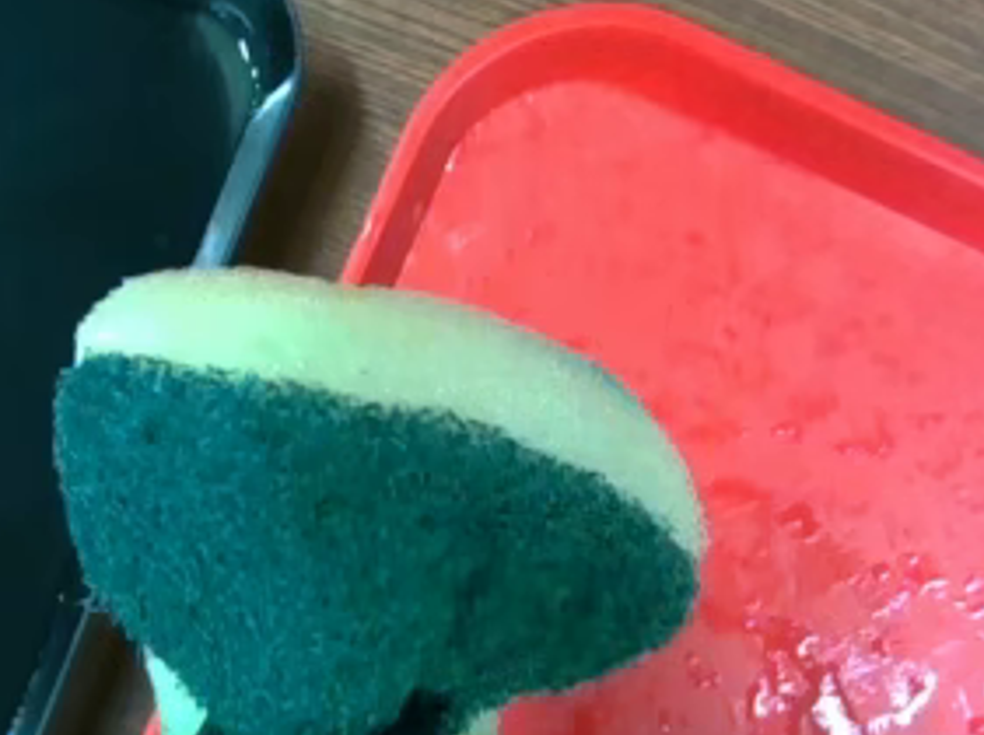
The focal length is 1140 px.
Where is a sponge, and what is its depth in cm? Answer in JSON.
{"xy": [379, 502], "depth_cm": 8.3}
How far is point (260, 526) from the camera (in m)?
0.08
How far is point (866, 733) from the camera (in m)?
0.27
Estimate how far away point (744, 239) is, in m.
0.26
